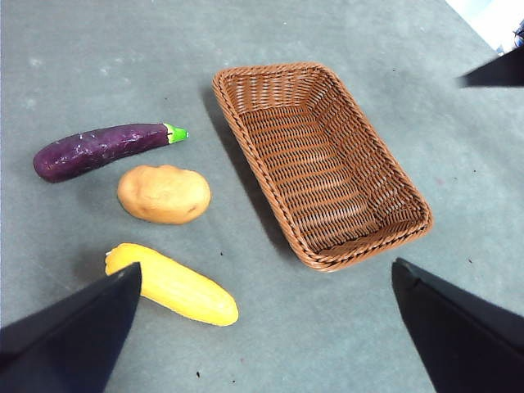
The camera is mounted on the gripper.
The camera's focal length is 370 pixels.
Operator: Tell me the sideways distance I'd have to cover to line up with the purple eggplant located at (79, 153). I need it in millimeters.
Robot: Left: 197 millimeters
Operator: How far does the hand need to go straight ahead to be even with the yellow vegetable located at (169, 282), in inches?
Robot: Approximately 6.9 inches
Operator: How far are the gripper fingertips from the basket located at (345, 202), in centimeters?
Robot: Approximately 37.9 centimeters
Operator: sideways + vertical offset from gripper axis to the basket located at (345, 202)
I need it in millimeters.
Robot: Right: 103 millimeters, down: 109 millimeters
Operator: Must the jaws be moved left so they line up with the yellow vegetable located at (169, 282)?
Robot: Yes
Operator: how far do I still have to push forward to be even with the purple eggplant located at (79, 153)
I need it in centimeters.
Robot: Approximately 26.6 centimeters
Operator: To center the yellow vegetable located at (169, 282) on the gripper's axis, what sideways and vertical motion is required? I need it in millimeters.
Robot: Left: 90 millimeters, down: 120 millimeters
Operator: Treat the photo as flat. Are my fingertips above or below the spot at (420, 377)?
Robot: Above
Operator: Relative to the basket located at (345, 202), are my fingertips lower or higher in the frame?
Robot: Lower
